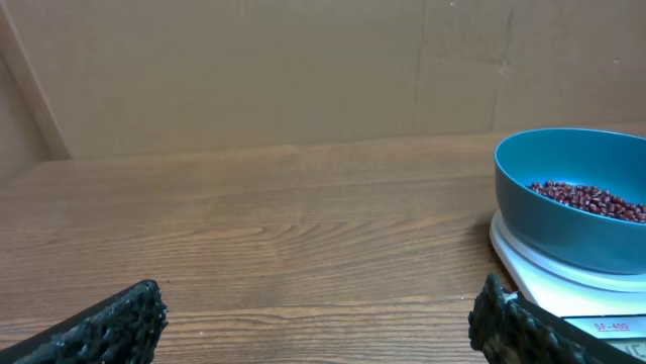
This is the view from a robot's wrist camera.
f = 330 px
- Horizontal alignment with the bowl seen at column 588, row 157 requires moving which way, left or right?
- right
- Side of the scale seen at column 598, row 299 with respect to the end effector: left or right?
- right
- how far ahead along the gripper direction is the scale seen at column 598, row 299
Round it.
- 12 cm
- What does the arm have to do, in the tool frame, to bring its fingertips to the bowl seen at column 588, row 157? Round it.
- right: 28 cm; down: 5 cm; forward: 25 cm
